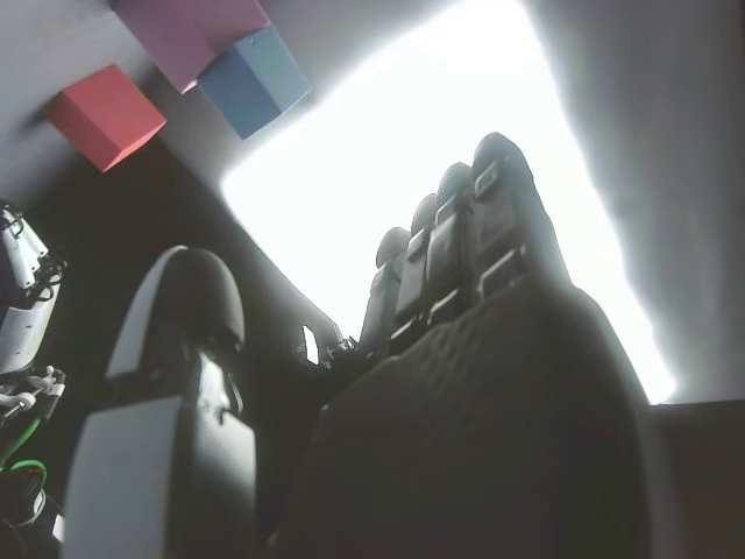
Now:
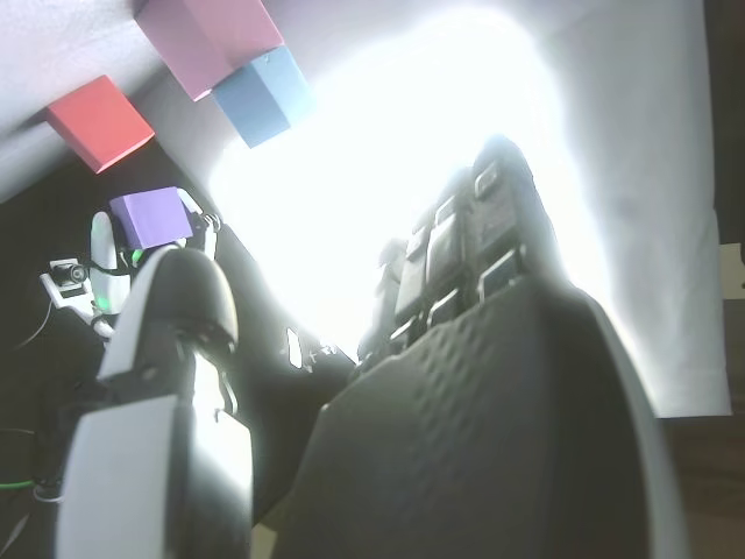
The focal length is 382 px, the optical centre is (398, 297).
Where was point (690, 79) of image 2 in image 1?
[719, 34]
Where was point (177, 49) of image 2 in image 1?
[159, 39]
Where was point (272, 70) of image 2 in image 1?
[258, 53]
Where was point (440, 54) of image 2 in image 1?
[441, 27]
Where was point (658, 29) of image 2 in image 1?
out of view
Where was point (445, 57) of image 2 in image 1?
[446, 30]
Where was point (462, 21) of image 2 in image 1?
out of view
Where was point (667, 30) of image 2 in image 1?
out of view
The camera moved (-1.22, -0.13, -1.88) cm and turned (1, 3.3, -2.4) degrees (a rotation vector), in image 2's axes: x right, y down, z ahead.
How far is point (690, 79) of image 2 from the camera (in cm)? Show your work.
In image 1: (719, 34)
Lens distortion: too large to triangulate
Depth by eye ≈ 33.6 cm
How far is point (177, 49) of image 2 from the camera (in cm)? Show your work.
In image 1: (159, 39)
Lens distortion: small
Without the rotation = (159, 39) rotated by (-1, -3.3, 2.4) degrees = (142, 29)
Parallax in x = 142 - 177 = -35 px
Pixels from centre = 142 - 398 = -256 px
Depth = (focal length * move right - pixels from centre * move ahead) / parallax = (382 * (-1.22) - (-256) * (-1.88)) / (-35) = (-466.04 - 481.28) / (-35) = -947.32 / (-35) = 27.1 cm
